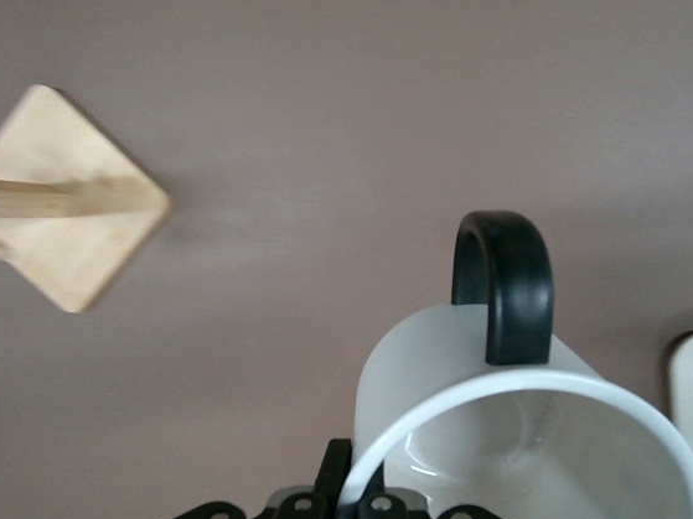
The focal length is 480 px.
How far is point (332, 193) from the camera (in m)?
0.454
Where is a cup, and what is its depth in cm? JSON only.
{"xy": [544, 445], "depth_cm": 19.0}
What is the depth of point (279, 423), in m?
0.497
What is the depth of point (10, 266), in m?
0.484
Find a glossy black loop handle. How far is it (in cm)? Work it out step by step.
Position in the image: (500, 265)
Edges: (502, 212), (502, 364)
Apparent size = 364 - 212 = 152 px
Physical size ≈ 4.0 cm
Distance = focal length * physical size / apparent size = 480 * 4.0 / 152 = 12.6 cm
